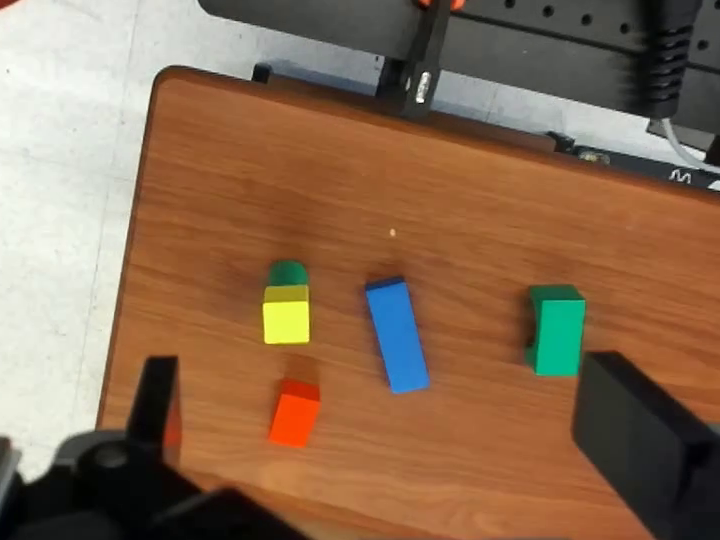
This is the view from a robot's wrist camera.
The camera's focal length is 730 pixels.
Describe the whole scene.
Several brightly coloured blocks are spread over a brown wood-grain table. Dark gripper parts reach in from the lower corners, and black equipment with a cable sits beyond the table's far edge. A pale, speckled floor shows on the left.

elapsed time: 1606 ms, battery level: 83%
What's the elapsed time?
The elapsed time is 1606 ms.

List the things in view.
In view are a wooden table, yellow, blue, green and red-orange blocks, dark gripper parts, a black metal frame, a cable and a pale floor.

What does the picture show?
It shows a wooden tabletop with a few colourful blocks on it, seen from above with dark gripper parts at the edges.

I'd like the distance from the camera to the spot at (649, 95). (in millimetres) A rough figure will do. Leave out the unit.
520

